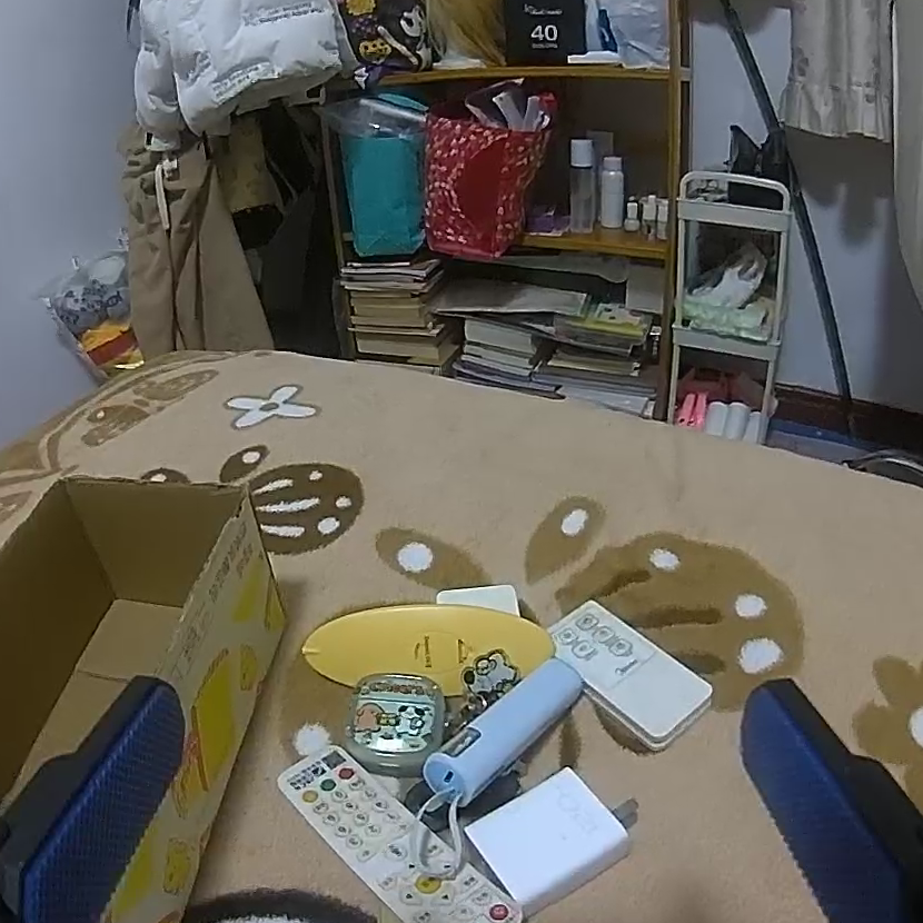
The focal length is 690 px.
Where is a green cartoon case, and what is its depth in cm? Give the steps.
Position in the image: (395, 721)
Edges: (346, 726), (447, 726)
Span in the image = 447 - 346 = 101 px
True span ≈ 5.4 cm
Depth = focal length * true span / span in the image = 690 * 5.4 / 101 = 36.9 cm
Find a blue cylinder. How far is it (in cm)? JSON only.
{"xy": [504, 730], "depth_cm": 32.5}
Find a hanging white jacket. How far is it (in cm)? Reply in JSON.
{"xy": [232, 28], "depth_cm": 85.6}
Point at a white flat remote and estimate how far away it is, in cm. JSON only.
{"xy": [633, 691], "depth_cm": 36.5}
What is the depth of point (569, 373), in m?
1.351
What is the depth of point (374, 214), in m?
1.232
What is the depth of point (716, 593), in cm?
43.4
